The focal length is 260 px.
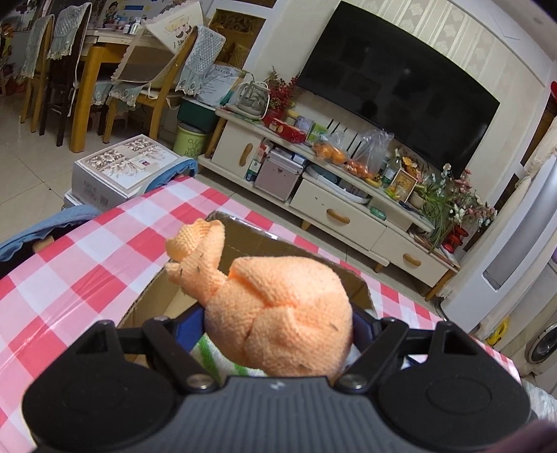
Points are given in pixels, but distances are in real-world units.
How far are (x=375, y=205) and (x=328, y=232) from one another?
28.8cm

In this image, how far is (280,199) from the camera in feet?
4.355

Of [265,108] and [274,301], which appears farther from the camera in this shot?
[265,108]

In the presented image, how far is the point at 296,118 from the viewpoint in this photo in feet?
4.190

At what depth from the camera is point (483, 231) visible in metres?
1.251

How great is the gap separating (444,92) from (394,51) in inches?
14.09

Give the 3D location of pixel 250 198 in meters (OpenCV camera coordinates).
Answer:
(-0.149, -0.249, 1.404)

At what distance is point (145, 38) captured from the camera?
825mm

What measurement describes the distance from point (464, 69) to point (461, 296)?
1.362m

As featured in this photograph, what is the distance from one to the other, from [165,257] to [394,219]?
1238mm

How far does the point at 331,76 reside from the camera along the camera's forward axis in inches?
46.53

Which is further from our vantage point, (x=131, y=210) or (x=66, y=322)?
(x=131, y=210)

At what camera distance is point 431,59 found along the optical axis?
38.08 inches

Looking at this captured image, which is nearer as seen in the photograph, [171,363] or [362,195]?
[171,363]

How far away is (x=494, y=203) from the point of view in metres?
1.224

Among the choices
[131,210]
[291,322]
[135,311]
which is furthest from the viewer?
[131,210]

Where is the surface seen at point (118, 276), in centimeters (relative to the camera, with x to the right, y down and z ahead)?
(-18.1, 3.6, 25.5)

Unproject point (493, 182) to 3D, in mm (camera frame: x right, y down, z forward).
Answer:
(1388, -399, 1200)

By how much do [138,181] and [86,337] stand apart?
16.90 inches

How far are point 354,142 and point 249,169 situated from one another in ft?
2.041

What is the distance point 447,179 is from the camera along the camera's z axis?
4.050 ft

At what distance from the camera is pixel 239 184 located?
1.345m

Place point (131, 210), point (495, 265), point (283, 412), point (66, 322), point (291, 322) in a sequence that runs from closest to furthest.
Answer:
point (283, 412) < point (291, 322) < point (66, 322) < point (131, 210) < point (495, 265)
